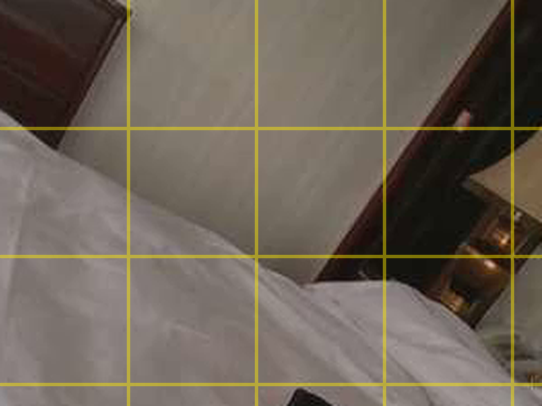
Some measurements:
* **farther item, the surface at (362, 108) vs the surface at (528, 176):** The surface at (362, 108)
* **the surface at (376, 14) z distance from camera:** 11ft
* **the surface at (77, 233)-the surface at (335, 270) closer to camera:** The surface at (77, 233)
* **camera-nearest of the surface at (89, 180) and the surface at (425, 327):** The surface at (89, 180)
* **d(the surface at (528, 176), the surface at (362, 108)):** 4ft
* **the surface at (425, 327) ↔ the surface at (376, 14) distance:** 8ft
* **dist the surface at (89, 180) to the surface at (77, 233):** 1ft
